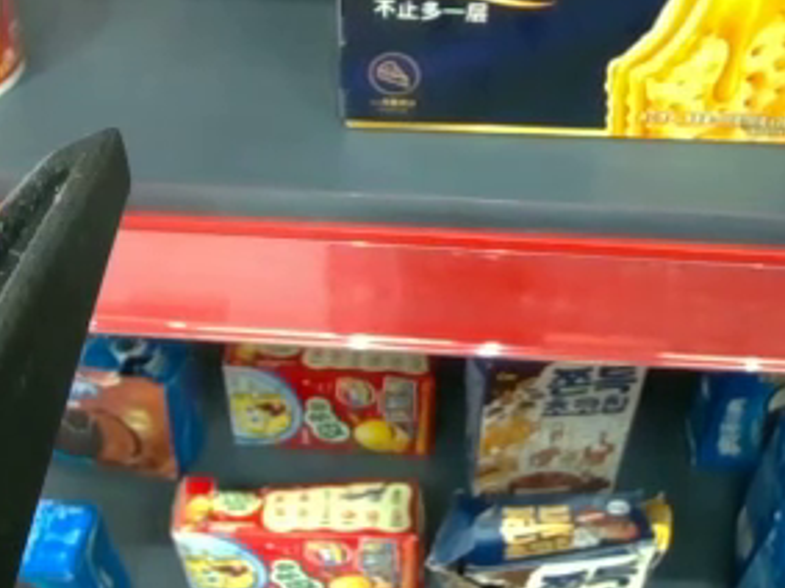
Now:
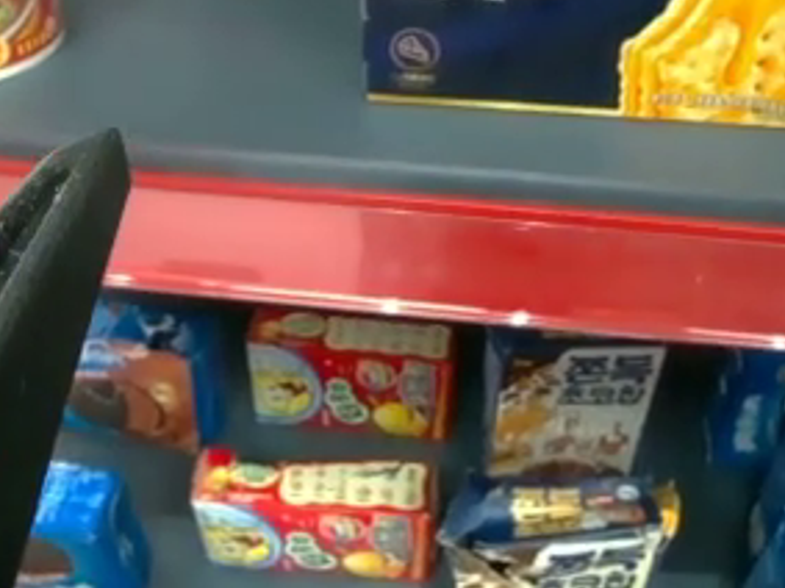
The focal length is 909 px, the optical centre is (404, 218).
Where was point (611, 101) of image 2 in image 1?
[598, 121]
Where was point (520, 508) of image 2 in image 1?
[510, 529]
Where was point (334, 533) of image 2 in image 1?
[319, 559]
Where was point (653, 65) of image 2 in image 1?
[640, 83]
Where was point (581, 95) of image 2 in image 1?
[567, 116]
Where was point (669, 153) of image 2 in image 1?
[660, 175]
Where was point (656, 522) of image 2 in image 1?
[648, 538]
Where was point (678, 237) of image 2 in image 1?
[674, 263]
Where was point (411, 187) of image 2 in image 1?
[397, 219]
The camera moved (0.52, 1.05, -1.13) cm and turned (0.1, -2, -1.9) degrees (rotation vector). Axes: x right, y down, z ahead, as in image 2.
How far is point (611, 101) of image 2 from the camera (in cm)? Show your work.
In image 1: (598, 121)
Lens distortion: small
Corrected for the turn = (598, 121) rotated by (-0.1, 2, 1.9) degrees = (635, 129)
Shift in y = 129 - 101 = 28 px
Pixels from centre = 129 - 218 = -89 px
Depth = (focal length * move down - pixels from centre * move ahead) / shift = (909 * 1.05 - (-89) * (-1.13)) / 28 = (954.45 - 100.57) / 28 = 853.88 / 28 = 30.5 cm
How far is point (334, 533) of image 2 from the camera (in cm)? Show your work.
In image 1: (319, 559)
Lens distortion: small
Corrected for the turn = (319, 559) rotated by (-0.1, 2, 1.9) degrees = (340, 557)
Shift in y = 557 - 533 = 24 px
Pixels from centre = 557 - 218 = 339 px
Depth = (focal length * move down - pixels from centre * move ahead) / shift = (909 * 1.05 - 339 * (-1.13)) / 24 = (954.45 - (-383.07)) / 24 = 1337.52 / 24 = 55.7 cm
